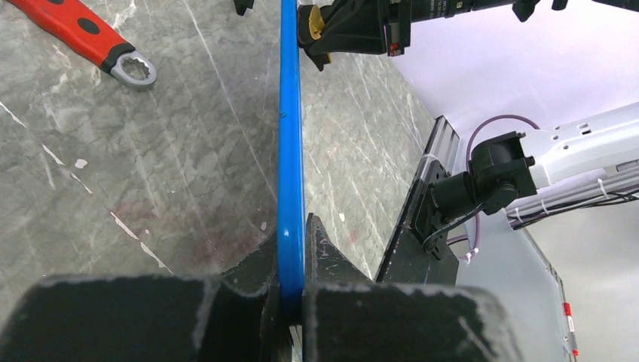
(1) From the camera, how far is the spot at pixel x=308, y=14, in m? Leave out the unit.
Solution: 0.312
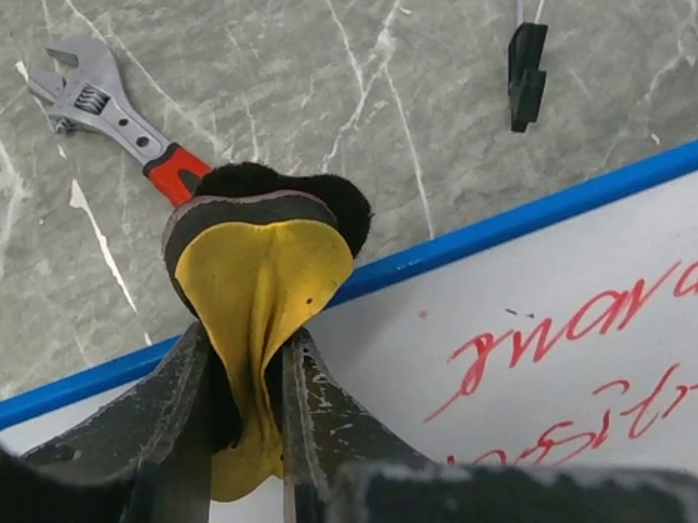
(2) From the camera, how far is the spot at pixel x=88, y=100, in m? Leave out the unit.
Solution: 0.399
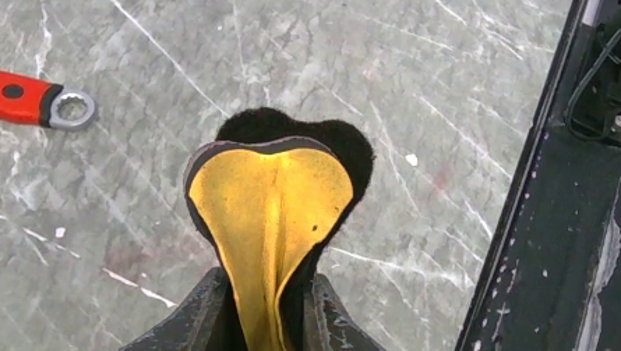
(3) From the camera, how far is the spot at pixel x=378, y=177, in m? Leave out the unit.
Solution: 0.429
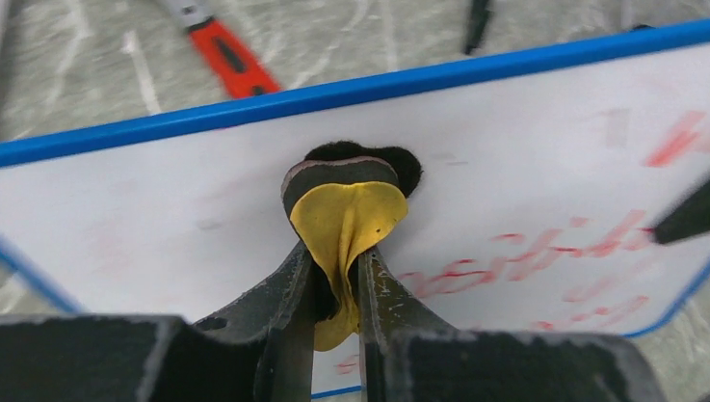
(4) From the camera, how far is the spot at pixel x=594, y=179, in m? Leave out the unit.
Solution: 0.151
